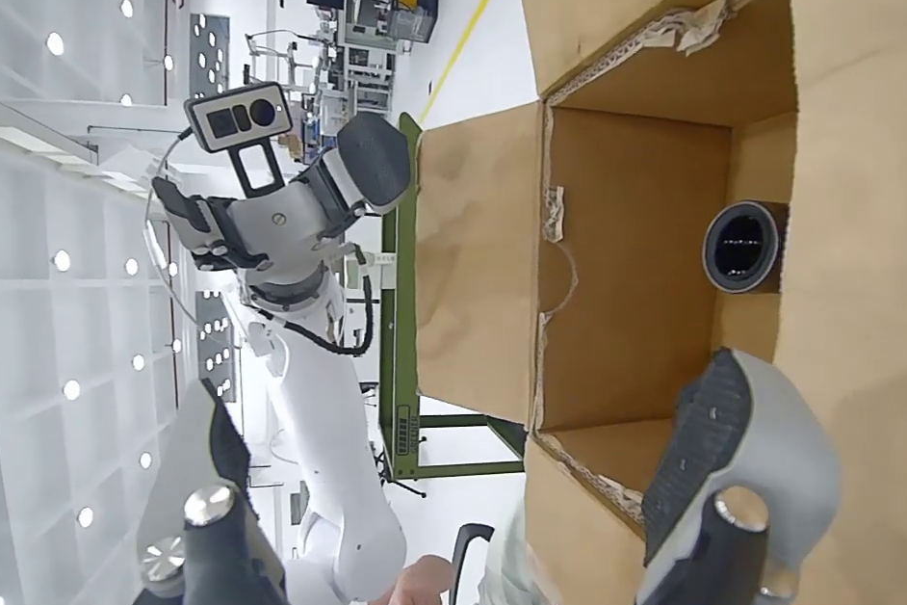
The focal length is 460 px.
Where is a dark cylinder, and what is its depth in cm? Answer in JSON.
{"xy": [741, 250], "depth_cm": 25.9}
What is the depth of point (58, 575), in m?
4.527
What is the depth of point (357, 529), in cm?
48.6
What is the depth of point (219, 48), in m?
5.803
